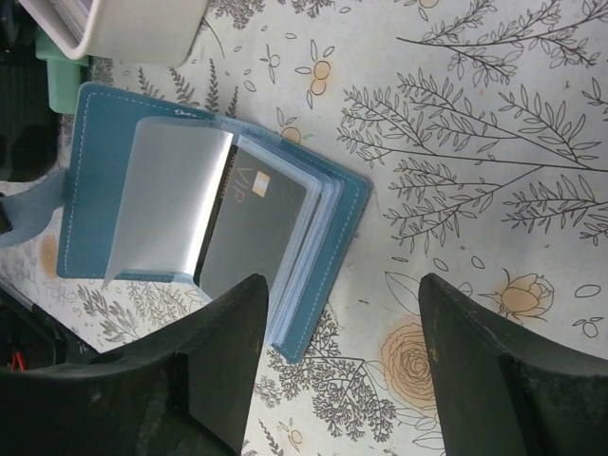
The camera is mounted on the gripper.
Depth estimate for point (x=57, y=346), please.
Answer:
385 mm
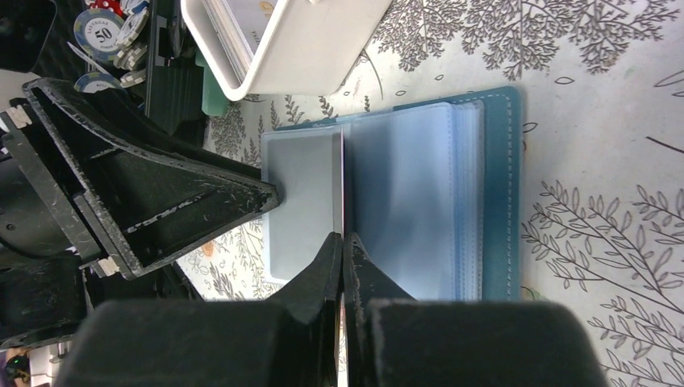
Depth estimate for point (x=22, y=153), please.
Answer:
160 mm
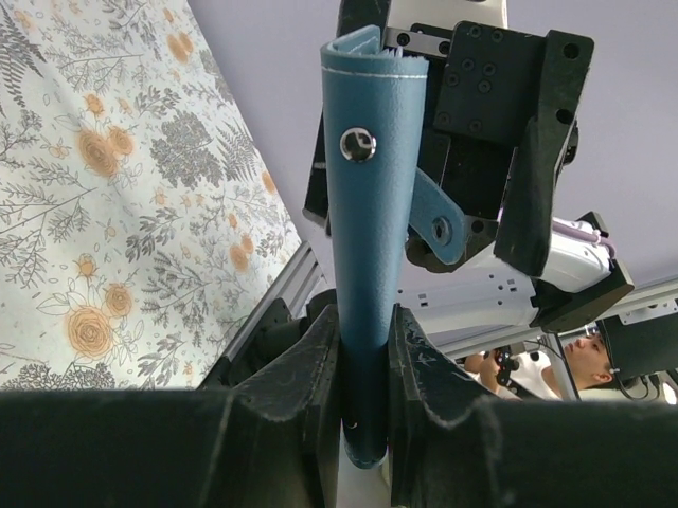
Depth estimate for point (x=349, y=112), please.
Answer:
82 mm
